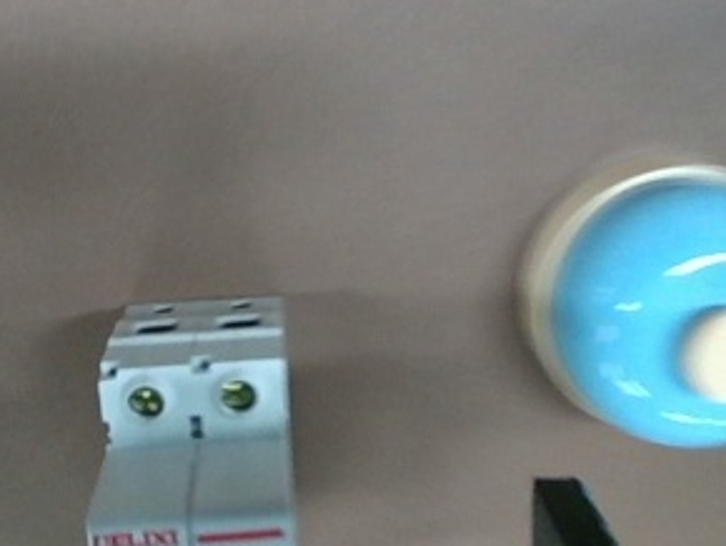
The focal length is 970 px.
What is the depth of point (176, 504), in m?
0.168
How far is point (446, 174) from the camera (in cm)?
22.2
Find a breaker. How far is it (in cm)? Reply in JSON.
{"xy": [191, 514], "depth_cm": 16.6}
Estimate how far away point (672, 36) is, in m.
0.219
